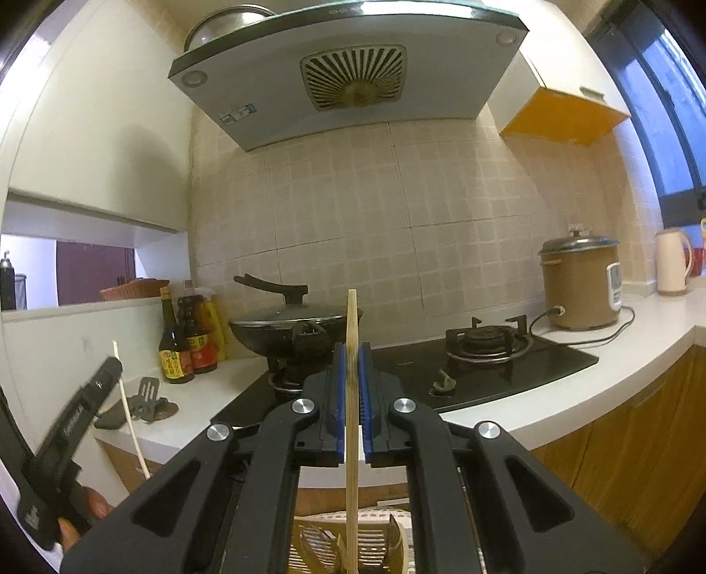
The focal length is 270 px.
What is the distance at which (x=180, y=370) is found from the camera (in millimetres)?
610

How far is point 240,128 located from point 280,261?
1.564 ft

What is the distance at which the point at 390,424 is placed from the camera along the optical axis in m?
0.08

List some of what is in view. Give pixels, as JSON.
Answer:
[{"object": "wooden chopstick", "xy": [351, 322]}, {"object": "slatted utensil basket", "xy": [375, 530]}]

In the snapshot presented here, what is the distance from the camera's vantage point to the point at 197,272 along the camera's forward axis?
2.977ft

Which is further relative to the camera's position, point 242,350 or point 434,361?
point 242,350

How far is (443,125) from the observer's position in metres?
0.83

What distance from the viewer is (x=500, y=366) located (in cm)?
46.4

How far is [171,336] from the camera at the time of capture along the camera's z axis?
625 mm

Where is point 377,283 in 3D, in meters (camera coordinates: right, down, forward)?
(0.077, -0.011, 0.863)

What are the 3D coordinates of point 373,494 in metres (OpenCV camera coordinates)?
(0.028, 0.277, 0.287)

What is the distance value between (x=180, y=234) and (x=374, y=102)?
33.05 inches

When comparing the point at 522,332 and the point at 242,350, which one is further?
the point at 242,350

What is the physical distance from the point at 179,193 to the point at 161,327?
1.662 ft

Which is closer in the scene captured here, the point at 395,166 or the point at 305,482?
the point at 305,482

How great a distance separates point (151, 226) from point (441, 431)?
980 mm

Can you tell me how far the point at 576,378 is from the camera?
1.048ft

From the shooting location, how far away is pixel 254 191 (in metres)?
0.88
